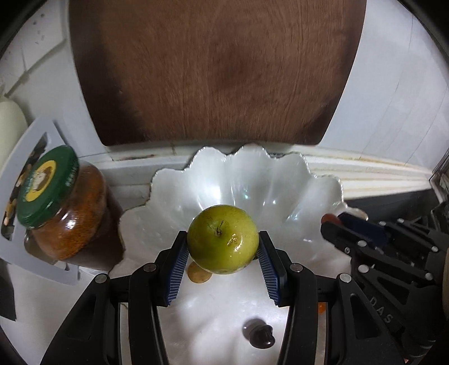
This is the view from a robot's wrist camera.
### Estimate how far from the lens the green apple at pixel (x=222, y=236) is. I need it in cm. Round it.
10 cm

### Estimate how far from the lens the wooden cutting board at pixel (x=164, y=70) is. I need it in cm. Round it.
11 cm

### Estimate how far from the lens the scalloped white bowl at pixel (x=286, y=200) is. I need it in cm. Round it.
23 cm

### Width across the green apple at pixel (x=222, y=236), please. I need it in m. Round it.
0.04 m

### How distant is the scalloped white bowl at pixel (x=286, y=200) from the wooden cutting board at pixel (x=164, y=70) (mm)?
214 mm

